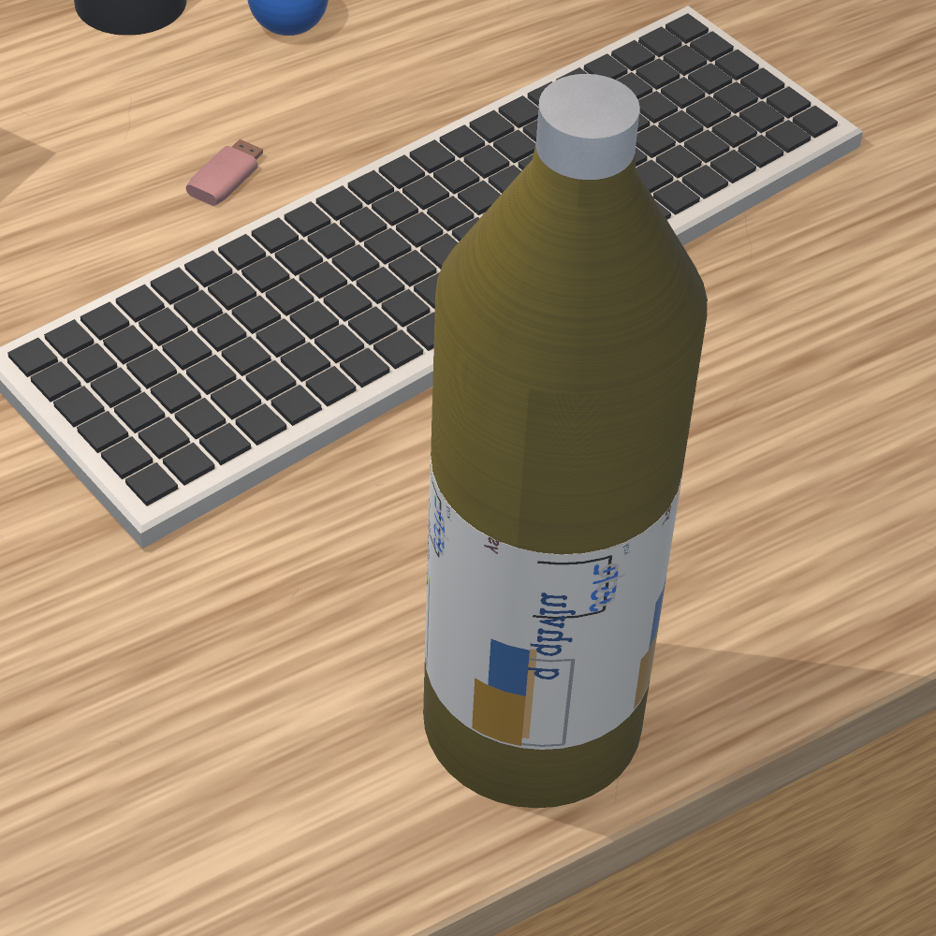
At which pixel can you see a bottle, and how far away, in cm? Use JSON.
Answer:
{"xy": [556, 460], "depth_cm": 71.1}

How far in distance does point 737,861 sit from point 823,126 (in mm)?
818

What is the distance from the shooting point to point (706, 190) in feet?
3.54

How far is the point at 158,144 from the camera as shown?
3.661ft

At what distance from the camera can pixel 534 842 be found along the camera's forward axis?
85.2 cm

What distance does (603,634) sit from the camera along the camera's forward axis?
0.79 m

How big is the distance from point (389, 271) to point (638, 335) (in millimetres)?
367

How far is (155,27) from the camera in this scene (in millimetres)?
1175

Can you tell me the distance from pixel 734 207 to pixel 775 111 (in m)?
0.07

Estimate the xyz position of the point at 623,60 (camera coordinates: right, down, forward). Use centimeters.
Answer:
(8.0, -21.0, 114.6)

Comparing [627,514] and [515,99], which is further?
[515,99]

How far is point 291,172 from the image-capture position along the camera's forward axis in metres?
1.10

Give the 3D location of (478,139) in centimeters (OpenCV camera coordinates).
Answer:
(0.5, -16.2, 110.0)

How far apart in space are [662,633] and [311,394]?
0.630 ft

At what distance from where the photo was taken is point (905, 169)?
1.12 m

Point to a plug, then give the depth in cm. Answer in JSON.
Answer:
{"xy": [224, 172], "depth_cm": 109.1}

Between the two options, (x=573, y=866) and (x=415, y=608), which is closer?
(x=573, y=866)

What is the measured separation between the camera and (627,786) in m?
0.87

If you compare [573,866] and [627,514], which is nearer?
[627,514]
